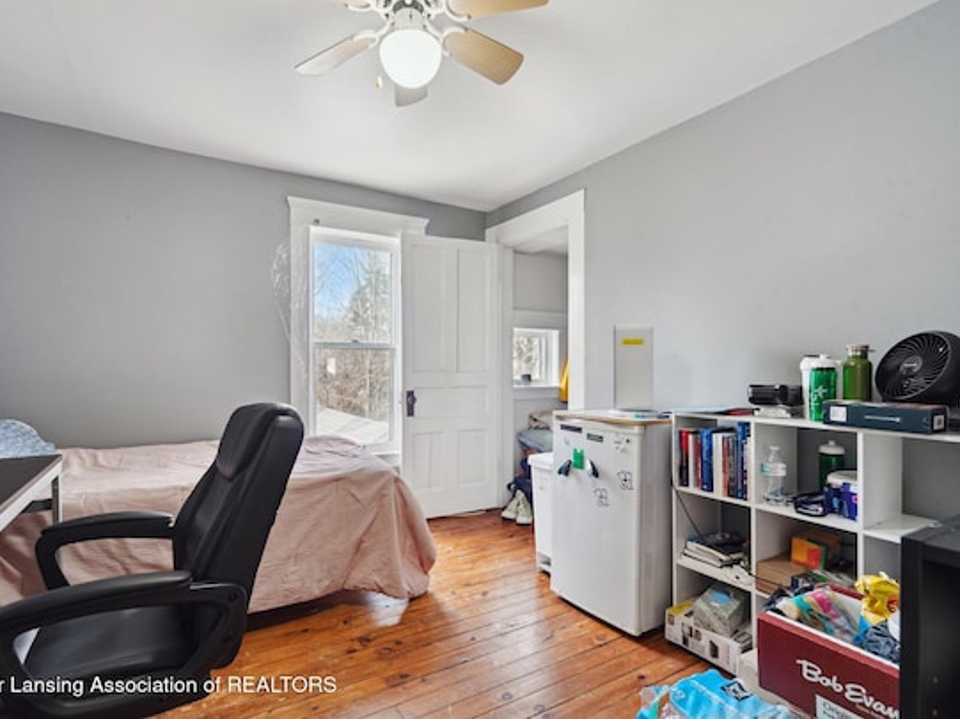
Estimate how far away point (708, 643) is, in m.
1.918
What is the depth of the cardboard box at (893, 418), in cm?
147.6
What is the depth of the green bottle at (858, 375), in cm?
173.6
